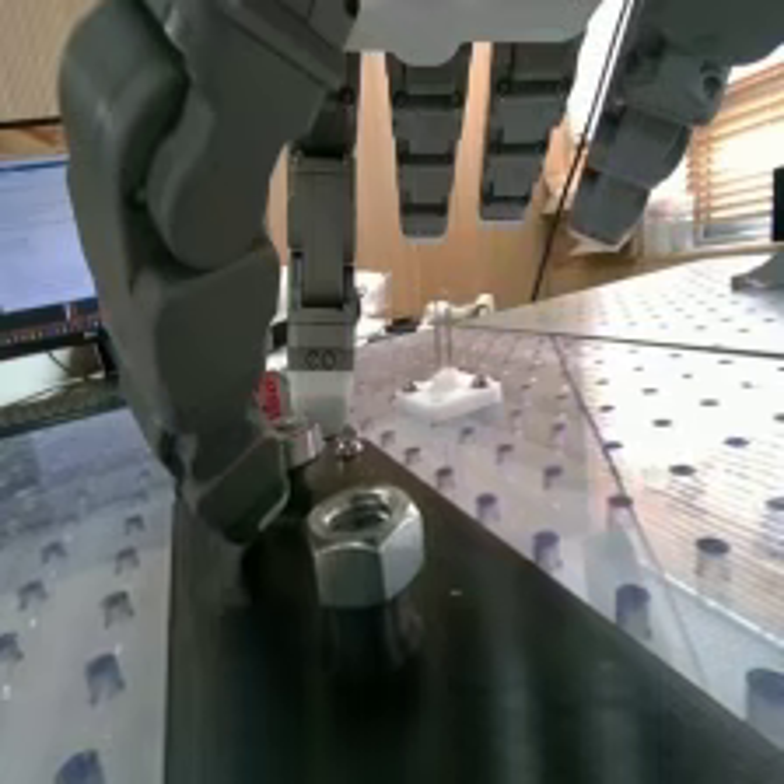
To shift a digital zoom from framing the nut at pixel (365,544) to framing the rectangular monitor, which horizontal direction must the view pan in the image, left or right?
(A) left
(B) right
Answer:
(A)
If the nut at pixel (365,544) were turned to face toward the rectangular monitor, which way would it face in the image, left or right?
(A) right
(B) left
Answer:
(B)
